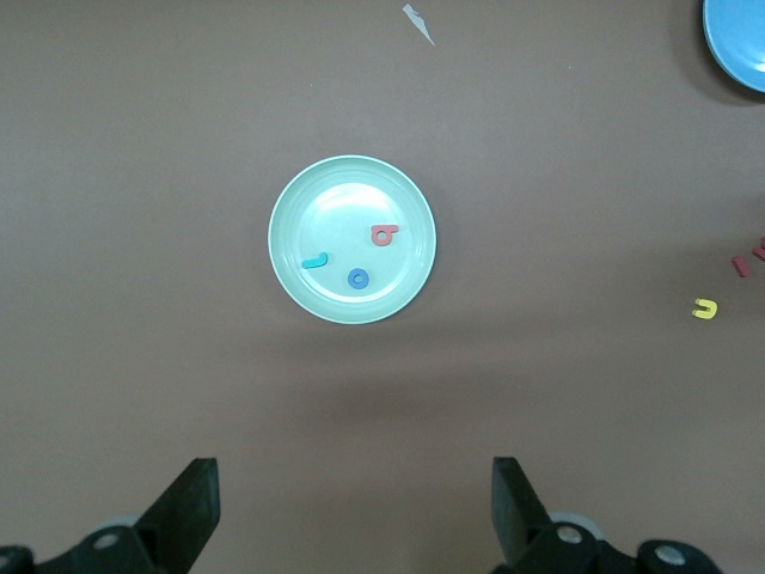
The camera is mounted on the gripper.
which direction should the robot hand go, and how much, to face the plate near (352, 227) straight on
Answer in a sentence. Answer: You'd go 3.2 cm to the left and 10.5 cm up.
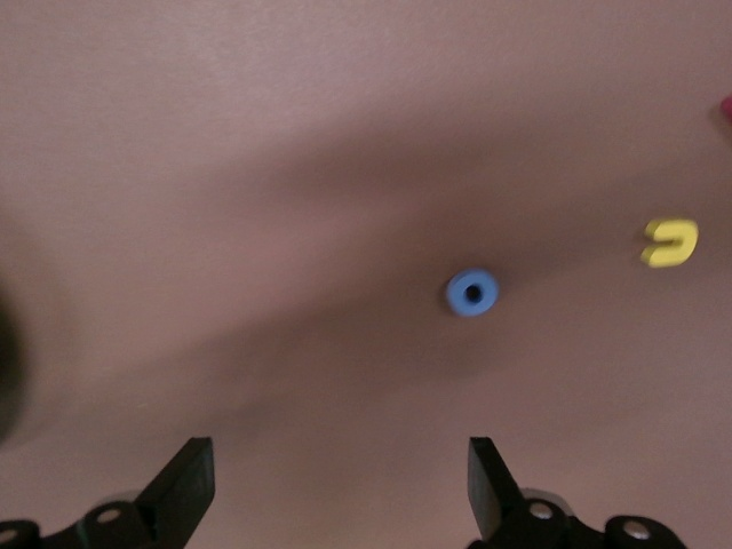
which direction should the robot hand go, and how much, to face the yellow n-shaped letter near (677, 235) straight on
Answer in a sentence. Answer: You'd go 17.0 cm to the right and 7.9 cm up.
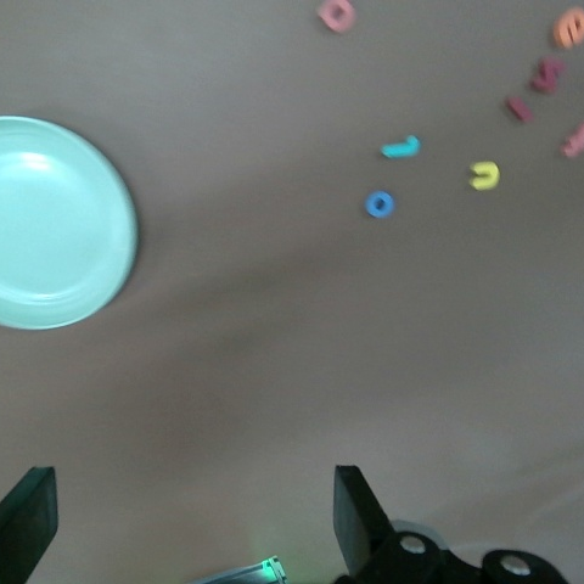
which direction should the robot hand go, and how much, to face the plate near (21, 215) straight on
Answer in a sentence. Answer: You'd go 18.5 cm to the left and 11.4 cm up.
